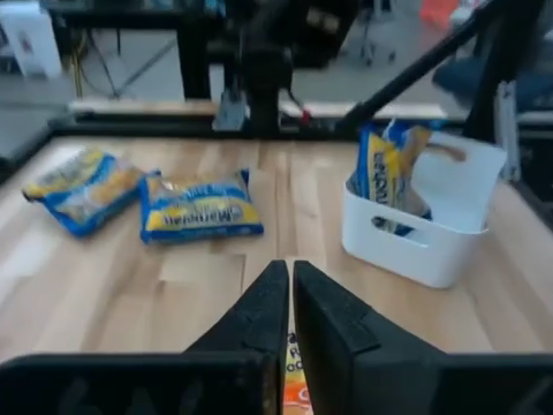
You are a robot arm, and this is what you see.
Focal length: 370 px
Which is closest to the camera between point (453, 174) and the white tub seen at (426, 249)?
It looks like the white tub seen at (426, 249) is nearer.
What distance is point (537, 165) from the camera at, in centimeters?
Close to 64.9 centimeters.
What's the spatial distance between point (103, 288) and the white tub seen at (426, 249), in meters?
Around 0.316 meters, point to point.
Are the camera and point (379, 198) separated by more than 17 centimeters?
Yes.
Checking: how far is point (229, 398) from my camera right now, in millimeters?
The camera is 36 millimeters from point (229, 398).
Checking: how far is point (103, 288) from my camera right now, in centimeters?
That's 36.2 centimeters.
